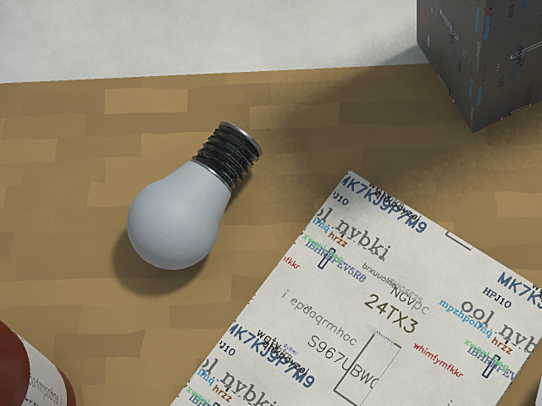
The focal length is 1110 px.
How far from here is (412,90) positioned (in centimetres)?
55.4

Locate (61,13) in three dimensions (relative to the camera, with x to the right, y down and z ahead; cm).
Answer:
(-11.3, -10.3, 60.0)

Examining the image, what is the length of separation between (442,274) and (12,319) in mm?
206

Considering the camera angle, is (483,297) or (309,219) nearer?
(483,297)

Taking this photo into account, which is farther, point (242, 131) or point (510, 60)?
point (242, 131)

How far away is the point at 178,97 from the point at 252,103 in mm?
39

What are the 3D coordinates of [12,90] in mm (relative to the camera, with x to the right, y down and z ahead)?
(-136, -59, 583)

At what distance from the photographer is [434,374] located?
1.603 ft

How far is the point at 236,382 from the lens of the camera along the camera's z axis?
49.8 cm

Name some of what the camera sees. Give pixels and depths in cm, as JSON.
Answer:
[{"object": "bulb", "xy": [190, 201], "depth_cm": 50.3}]

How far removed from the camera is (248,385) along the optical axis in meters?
0.50

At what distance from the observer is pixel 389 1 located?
578 millimetres

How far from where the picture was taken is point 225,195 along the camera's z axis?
0.52 meters

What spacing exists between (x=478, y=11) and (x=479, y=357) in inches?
5.96

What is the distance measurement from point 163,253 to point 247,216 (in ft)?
0.18

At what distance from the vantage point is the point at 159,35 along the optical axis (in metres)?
0.59

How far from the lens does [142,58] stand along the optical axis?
58.3cm
